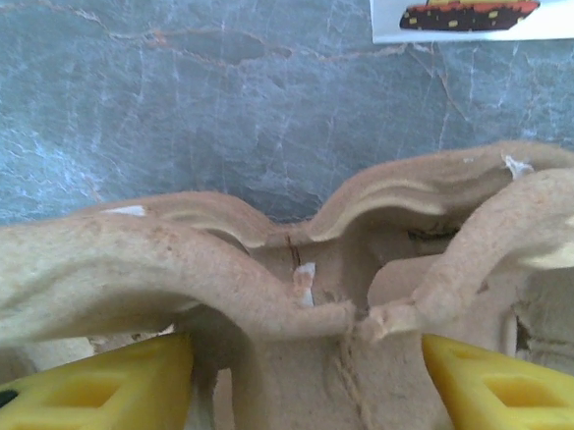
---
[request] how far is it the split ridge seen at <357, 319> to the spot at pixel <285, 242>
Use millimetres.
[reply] 66
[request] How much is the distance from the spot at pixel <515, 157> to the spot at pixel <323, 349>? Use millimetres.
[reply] 86
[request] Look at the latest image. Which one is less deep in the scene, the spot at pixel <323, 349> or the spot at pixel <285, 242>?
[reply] spot at pixel <323, 349>
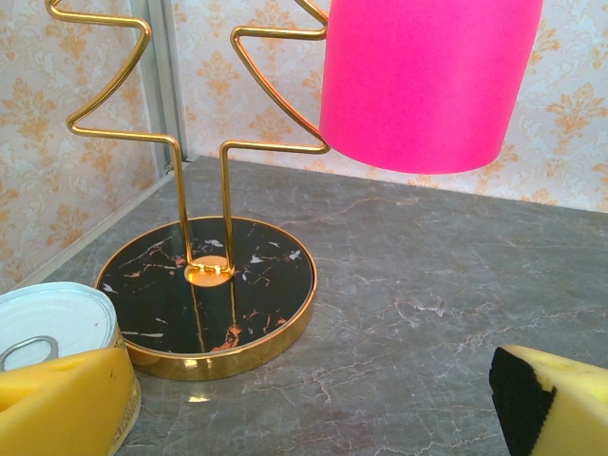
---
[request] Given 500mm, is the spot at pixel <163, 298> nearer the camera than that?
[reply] yes
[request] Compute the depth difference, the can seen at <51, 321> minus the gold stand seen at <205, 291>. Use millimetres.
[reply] -82
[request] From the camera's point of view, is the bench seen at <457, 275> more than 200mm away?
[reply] yes
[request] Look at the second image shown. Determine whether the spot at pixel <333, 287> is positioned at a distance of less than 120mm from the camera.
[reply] no
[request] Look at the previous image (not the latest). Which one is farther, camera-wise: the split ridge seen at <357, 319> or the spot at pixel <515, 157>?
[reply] spot at pixel <515, 157>
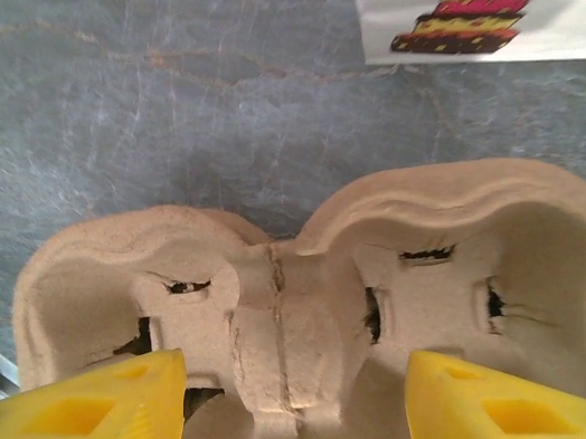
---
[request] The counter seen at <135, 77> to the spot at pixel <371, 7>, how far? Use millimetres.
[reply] 136
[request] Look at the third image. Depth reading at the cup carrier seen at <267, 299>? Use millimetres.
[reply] 138
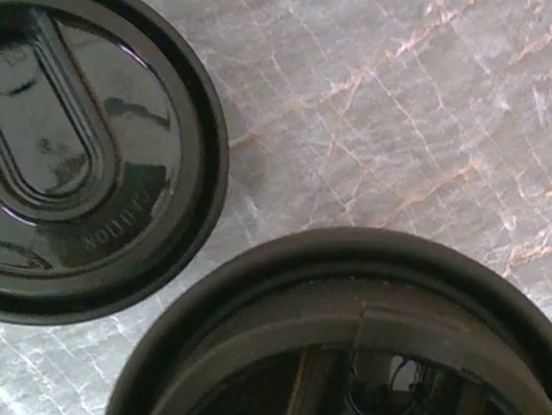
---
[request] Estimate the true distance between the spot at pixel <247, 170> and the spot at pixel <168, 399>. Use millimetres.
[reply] 133
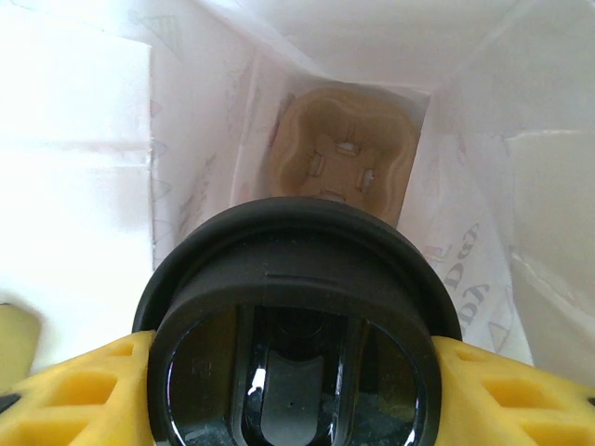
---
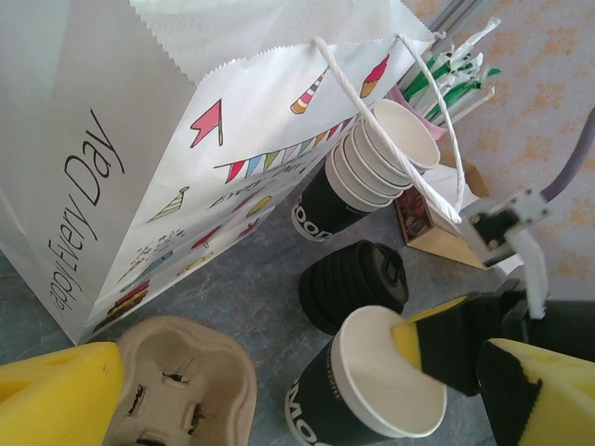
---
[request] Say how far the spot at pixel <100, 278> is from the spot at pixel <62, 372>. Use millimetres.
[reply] 116
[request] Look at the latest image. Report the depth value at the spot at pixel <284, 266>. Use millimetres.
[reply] 425
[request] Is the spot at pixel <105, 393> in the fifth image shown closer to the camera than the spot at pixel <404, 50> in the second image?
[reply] yes
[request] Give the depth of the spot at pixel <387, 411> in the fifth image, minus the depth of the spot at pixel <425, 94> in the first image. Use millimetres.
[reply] -92
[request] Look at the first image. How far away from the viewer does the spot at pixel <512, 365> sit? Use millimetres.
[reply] 72
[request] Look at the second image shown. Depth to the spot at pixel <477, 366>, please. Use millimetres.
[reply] 235
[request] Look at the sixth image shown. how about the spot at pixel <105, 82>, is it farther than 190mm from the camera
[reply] no
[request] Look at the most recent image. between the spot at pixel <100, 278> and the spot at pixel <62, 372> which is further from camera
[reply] spot at pixel <100, 278>
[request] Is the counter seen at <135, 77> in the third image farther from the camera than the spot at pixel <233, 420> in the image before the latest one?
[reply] yes
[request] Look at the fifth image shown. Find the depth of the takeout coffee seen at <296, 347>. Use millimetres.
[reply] 82
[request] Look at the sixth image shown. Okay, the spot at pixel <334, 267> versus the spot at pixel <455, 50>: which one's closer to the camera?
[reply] spot at pixel <334, 267>
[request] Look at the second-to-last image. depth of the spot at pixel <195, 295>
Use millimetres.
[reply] 71
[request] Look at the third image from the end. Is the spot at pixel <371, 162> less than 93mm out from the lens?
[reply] no
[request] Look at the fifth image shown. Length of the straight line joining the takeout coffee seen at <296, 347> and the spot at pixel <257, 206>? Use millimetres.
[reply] 34
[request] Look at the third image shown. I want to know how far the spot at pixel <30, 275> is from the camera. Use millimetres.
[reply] 163
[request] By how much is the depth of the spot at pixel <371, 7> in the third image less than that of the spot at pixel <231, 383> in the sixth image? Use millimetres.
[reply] 130
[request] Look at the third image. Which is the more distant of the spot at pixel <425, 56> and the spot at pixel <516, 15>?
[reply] spot at pixel <425, 56>
